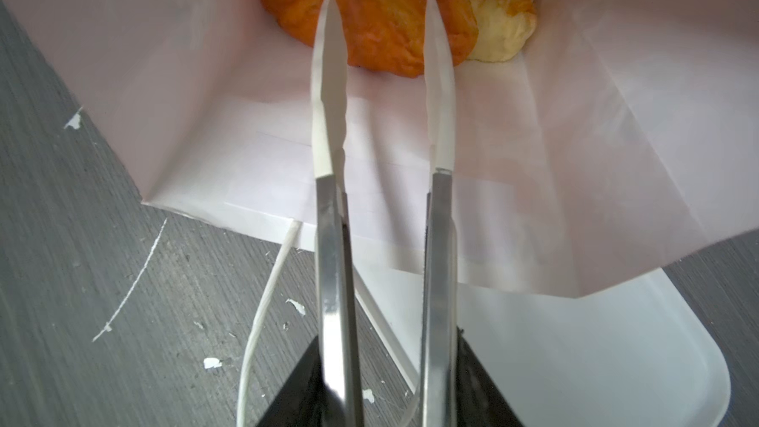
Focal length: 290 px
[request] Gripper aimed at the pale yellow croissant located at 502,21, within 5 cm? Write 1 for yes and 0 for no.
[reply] 0
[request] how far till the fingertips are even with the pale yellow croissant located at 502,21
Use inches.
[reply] 6.7 in.
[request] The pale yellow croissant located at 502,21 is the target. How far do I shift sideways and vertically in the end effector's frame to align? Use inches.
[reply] 3.3 in to the right; 3.7 in up.
